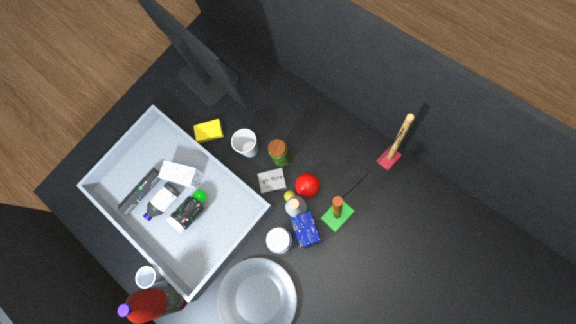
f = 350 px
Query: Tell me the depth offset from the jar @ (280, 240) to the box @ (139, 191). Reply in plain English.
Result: Approximately 16.7 cm.
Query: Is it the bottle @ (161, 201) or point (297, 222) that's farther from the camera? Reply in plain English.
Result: The bottle @ (161, 201) is the farther one.
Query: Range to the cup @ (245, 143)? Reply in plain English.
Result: Estimated at 130.3 cm.
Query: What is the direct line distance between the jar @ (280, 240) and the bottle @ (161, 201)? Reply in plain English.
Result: roughly 45.2 cm
